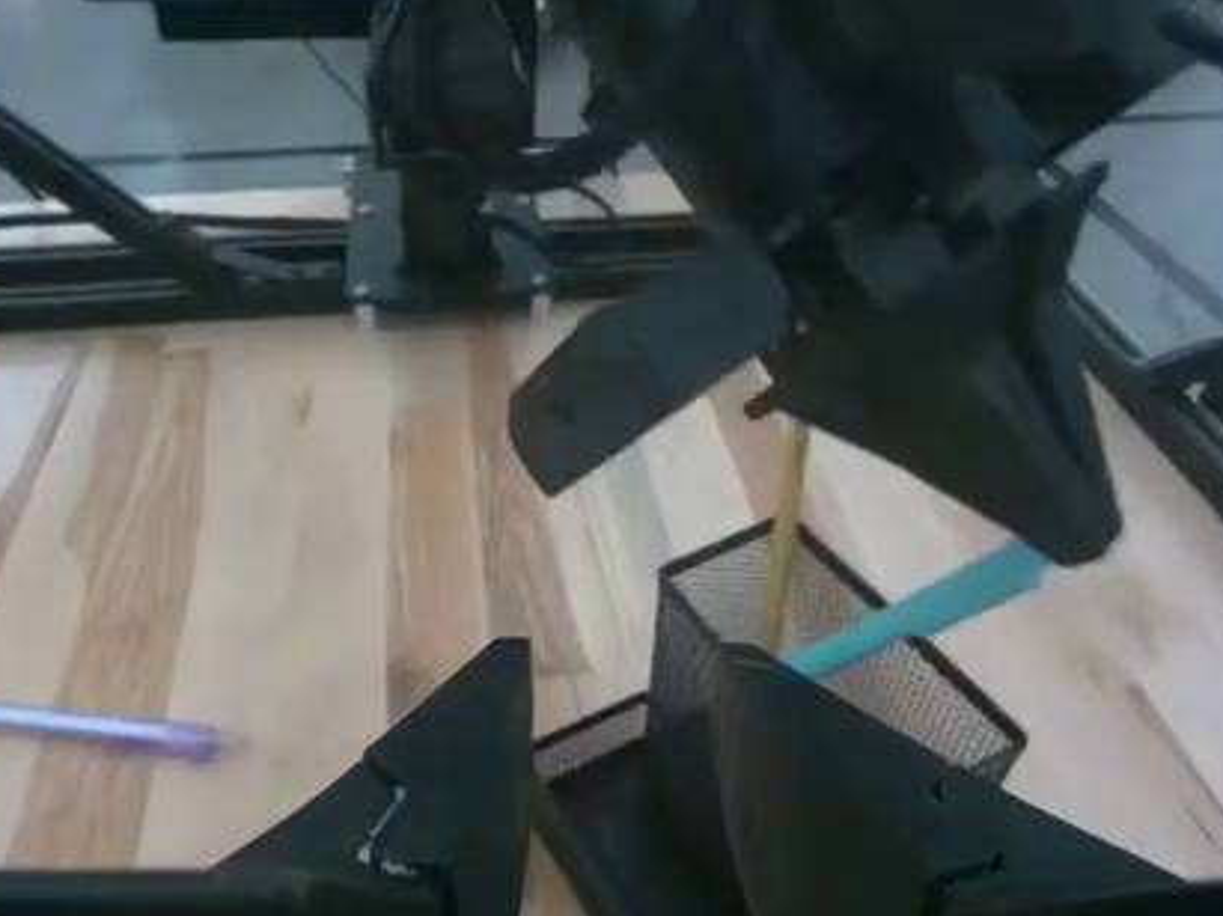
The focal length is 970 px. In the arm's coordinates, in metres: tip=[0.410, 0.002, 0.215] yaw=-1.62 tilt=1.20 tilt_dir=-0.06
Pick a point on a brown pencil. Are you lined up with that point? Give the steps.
Brown pencil: pixel (781, 554)
Where the gripper would land if lowered vertically: below the image
Error right in the image ≈ 0.072 m
Error up in the image ≈ 0.155 m
Image right, in the arm's axes = (cos(yaw), sin(yaw)) = (cos(-1.62), sin(-1.62)) = (-0.049, -0.999)
Image up, in the arm's axes = (-sin(yaw), cos(yaw)) = (0.999, -0.049)
Move = error right × image right + error up × image up = 0.072 × (-0.049, -0.999) + 0.155 × (0.999, -0.049) = (0.151, -0.080) m
Goal = tip + move = (0.410, 0.002) + (0.151, -0.080) = (0.561, -0.078) m
Length of the move = √(0.151² + (-0.080)²) = 0.171 m
Lined up (within 0.02 m)? 0.171 ≥ 0.02, so no
